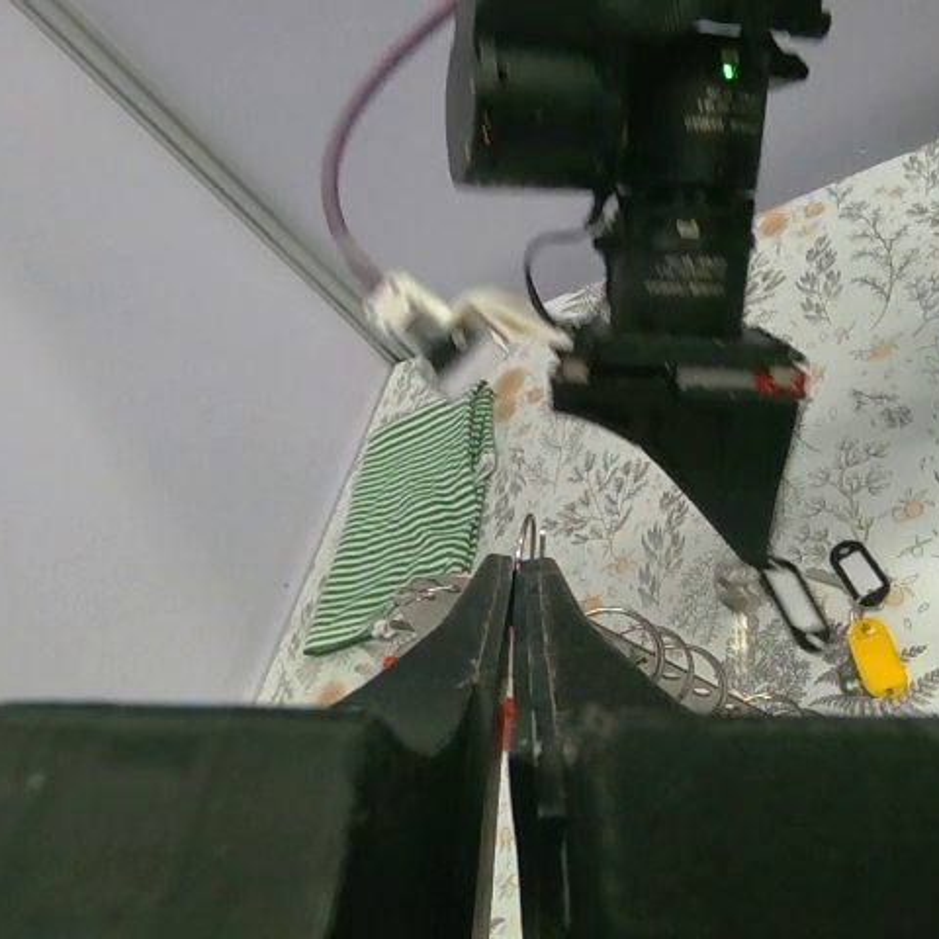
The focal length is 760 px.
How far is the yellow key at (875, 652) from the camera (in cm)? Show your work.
Real size: about 4.5 cm
Opposite edges: (864, 619), (890, 697)
Size in the image = sqrt((890 - 864)^2 + (697 - 619)^2) = 82 px
Distance = focal length * real size / size in the image = 760 * 4.5 / 82 = 41.7 cm
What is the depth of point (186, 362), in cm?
79.7
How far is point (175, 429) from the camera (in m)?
0.772
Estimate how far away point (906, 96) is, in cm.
66.1
